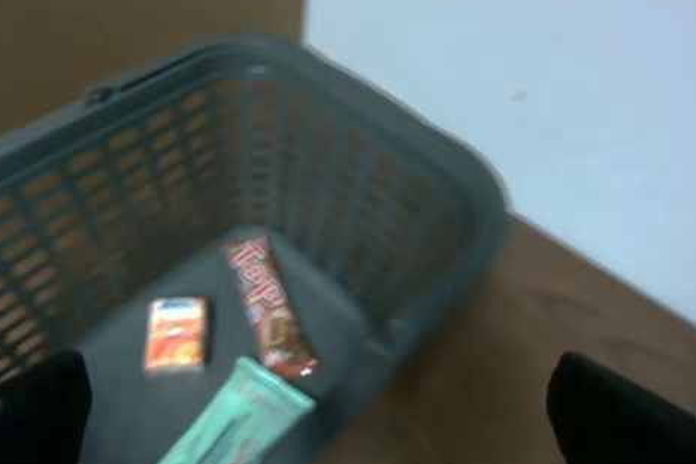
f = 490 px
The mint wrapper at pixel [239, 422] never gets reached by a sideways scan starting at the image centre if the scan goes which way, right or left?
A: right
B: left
A
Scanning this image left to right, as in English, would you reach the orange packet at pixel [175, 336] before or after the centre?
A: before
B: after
A
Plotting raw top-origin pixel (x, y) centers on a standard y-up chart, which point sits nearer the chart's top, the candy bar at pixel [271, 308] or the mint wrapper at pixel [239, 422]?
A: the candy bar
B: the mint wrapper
B
